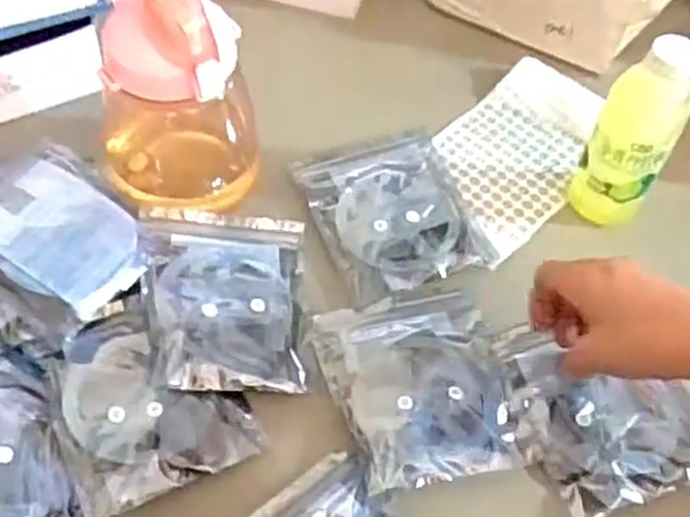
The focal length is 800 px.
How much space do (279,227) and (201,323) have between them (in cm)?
11.4

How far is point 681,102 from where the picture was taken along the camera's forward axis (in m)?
0.578

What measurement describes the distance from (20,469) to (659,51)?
1.667 ft

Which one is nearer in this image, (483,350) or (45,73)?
(483,350)

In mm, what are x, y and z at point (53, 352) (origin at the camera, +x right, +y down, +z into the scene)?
(-202, 65, 552)

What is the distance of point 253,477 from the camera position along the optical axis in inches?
20.94

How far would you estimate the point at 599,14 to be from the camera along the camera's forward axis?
0.752m

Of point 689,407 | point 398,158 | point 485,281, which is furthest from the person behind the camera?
point 398,158

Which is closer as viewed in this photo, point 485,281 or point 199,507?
point 199,507

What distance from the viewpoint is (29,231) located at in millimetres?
566

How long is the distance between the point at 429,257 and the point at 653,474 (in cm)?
22.4

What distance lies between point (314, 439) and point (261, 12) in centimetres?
49.2

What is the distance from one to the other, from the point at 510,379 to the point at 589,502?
9.8cm

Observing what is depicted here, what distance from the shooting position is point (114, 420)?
524 millimetres

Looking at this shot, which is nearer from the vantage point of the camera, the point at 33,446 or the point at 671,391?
the point at 33,446

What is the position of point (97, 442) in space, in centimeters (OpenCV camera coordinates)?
(-16.0, 11.9, 51.4)

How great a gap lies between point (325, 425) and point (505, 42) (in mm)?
462

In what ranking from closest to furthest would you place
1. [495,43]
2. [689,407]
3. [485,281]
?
1. [689,407]
2. [485,281]
3. [495,43]

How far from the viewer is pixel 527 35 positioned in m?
0.792

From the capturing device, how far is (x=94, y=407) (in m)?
0.532

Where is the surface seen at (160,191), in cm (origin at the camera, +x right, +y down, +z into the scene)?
(-14.3, -5.2, 61.7)

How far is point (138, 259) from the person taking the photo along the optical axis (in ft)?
1.934

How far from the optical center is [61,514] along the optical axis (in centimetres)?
49.2
